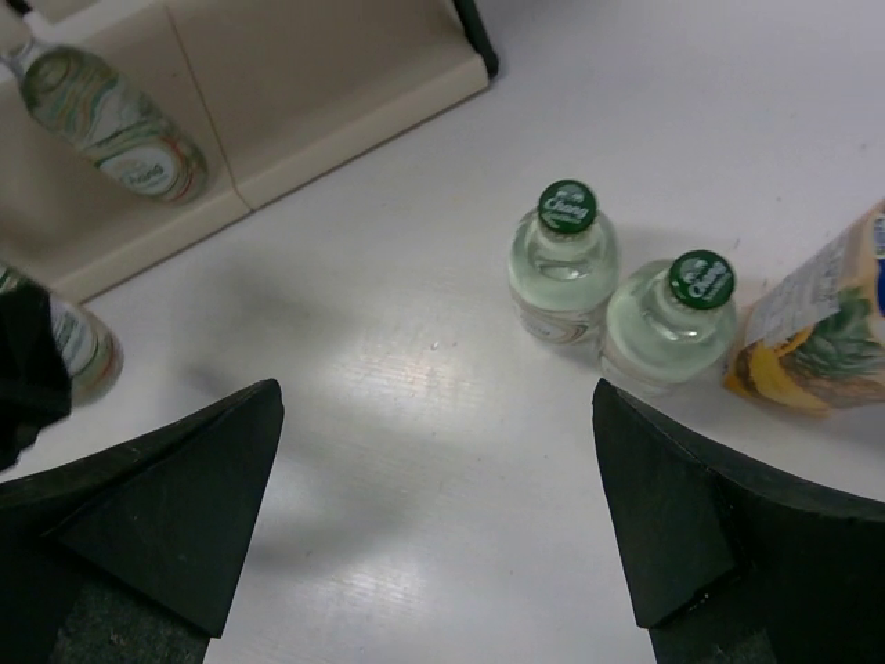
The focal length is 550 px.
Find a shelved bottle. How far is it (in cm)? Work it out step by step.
Pixel: (118, 116)
Edges: (79, 152), (131, 82)
Apparent size = sqrt((131 - 79)**2 + (152 - 82)**2) = 87 px
Real size ~ 6.0 cm
Distance from the camera = focal length * real size / apparent size = 550 * 6.0 / 87 = 37.9 cm
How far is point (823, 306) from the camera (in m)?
0.240
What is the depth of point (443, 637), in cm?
36.4
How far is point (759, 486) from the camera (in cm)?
7.9
